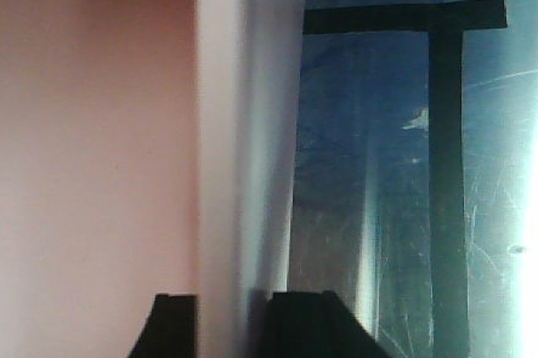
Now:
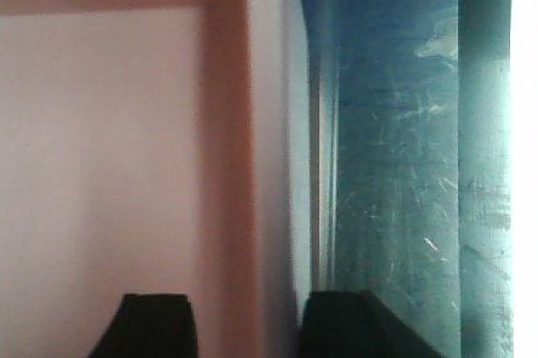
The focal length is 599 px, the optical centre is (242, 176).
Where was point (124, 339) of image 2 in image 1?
on the gripper
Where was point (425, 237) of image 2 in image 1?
[408, 241]
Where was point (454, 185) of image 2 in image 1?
[426, 207]
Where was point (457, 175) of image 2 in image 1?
[428, 201]
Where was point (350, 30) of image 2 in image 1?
[360, 113]
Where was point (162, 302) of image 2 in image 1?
on the gripper
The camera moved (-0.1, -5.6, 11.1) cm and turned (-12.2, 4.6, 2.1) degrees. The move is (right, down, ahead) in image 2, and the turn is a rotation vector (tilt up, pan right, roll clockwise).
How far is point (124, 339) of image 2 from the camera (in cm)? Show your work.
Match in image 1: it moves with the camera, so can't triangulate
Depth ~ 8.8 cm
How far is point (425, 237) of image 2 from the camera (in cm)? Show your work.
Match in image 1: (408, 241)
Lens distortion: small
Without the rotation = (408, 241) rotated by (12.2, -4.6, -2.1) degrees = (357, 108)
Shift in y = 108 - 237 = -129 px
Pixels from centre = 108 - 176 = -68 px
Depth = (focal length * move down - pixels from centre * move ahead) / shift = (599 * (-5.6) - (-68) * 11.1) / (-129) = (-3354.4 - (-754.8)) / (-129) = -2599.6 / (-129) = 20.2 cm
